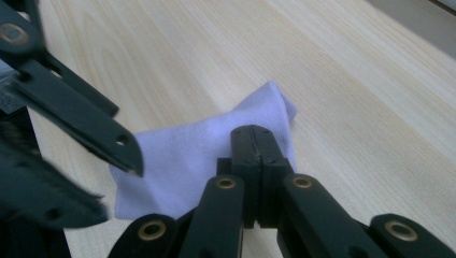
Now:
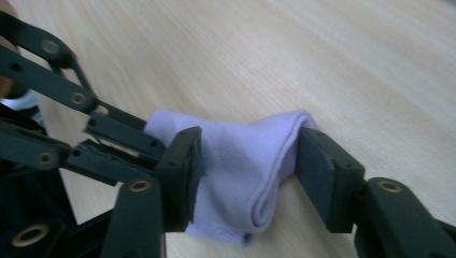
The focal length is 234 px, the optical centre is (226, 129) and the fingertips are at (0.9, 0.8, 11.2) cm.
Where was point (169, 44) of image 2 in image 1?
[178, 33]
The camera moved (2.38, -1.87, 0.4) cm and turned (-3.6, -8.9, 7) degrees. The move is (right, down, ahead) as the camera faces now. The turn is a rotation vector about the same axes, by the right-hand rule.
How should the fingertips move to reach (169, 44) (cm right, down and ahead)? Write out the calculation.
In image 1: (178, 33)
Lens distortion: small
With the camera's turn undone = (178, 33) rotated by (3.6, 8.9, -7) degrees = (202, 22)
Shift in x = 202 - 169 = 33 px
Pixels from centre = 202 - 226 = -24 px
Depth = (focal length * move right - pixels from centre * move ahead) / shift = (234 * 2.38 - (-24) * 0.4) / 33 = (556.92 - (-9.6)) / 33 = 566.52 / 33 = 17.2 cm
Right of the camera = (x - centre x) * depth / focal length = (169 - 226) * 17.2 / 234 = -4.2 cm
Down from the camera = (y - centre y) * depth / focal length = (44 - 129) * 17.2 / 234 = -6.2 cm
Offset = (right, down, depth) - fingertips = (-4.2, -6.2, 17.2) - (0.9, 0.8, 11.2) = (-5.1, -7.0, 6.0) cm
Would the fingertips close on that exact spot? no
